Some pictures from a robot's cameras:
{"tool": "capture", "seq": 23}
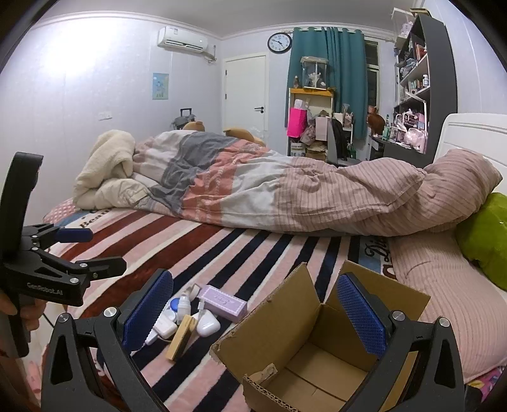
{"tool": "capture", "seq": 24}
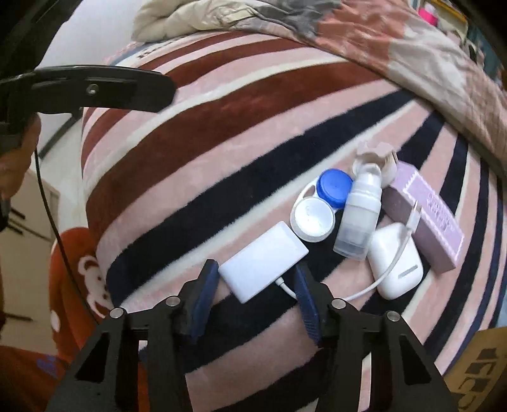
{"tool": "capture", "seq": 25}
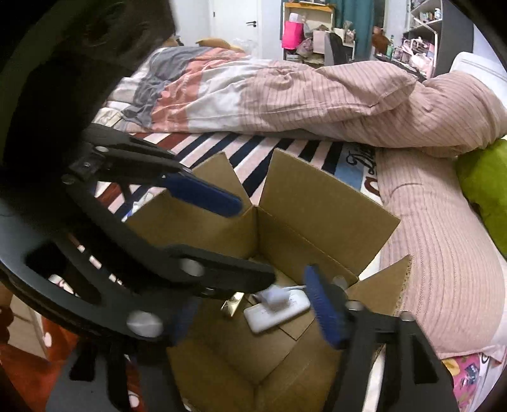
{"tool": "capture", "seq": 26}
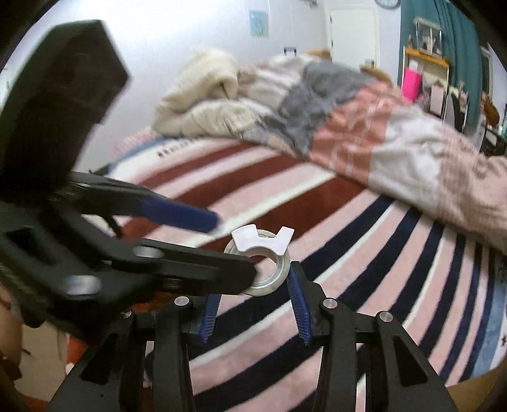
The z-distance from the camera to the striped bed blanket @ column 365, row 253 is 9.9 inches.
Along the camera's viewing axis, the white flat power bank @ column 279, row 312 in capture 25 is 8.6 inches out.
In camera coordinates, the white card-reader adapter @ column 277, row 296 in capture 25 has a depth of 8.4 inches.
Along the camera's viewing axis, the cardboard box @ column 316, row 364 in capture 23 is 9.0 inches out.
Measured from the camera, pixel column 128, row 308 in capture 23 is 2.7 inches away.
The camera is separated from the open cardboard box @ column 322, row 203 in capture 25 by 6.4 inches.
